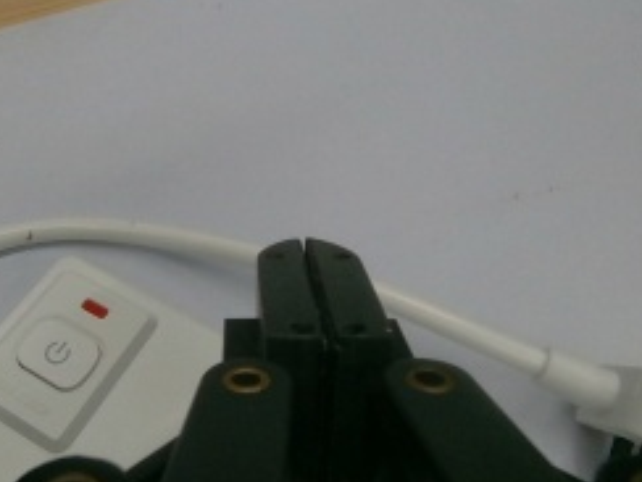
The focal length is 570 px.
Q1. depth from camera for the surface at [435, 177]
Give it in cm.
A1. Roughly 21.6 cm.

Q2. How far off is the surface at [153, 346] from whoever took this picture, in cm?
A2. Approximately 13.2 cm.

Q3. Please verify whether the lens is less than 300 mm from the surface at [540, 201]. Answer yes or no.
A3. yes

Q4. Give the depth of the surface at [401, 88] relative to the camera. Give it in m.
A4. 0.242 m from the camera.

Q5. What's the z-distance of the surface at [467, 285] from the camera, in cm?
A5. Around 19.0 cm.

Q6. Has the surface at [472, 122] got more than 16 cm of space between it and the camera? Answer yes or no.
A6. yes

